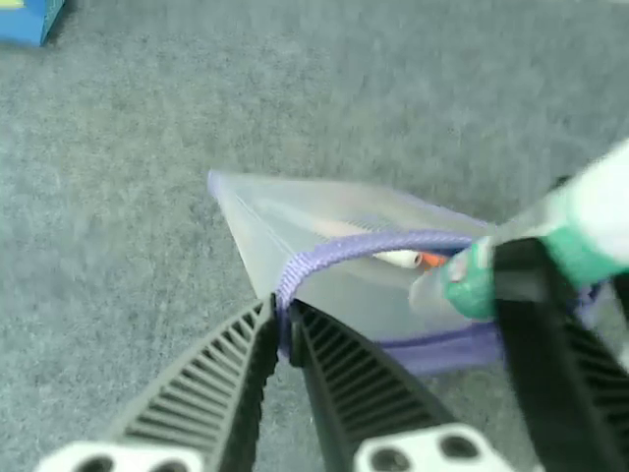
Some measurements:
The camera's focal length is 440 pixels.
What is the Euclidean distance between pixel column 67, row 342 and pixel column 531, row 43? Report lengths in centimeters.
Answer:
44.1 cm
What is the depth value of pixel column 531, row 43? Report lengths in centimeters.
Answer:
39.9 cm
How far is pixel column 67, row 342 from me, looking through this camera? Report lengths in centimeters.
Answer:
28.5 cm
Along the viewing direction, how far away is pixel column 448, row 182? Report lengths in centimeters.
Answer:
34.7 cm
Tell me the distance between the camera and pixel column 584, row 168. Report lengths in centimeters.
Answer:
36.2 cm
Which of pixel column 545, row 233 and pixel column 182, row 250 is at the front, depth-wise?
Answer:
pixel column 545, row 233
Pixel column 261, row 114 — depth? Report lengths in centimeters.
Answer:
35.2 cm
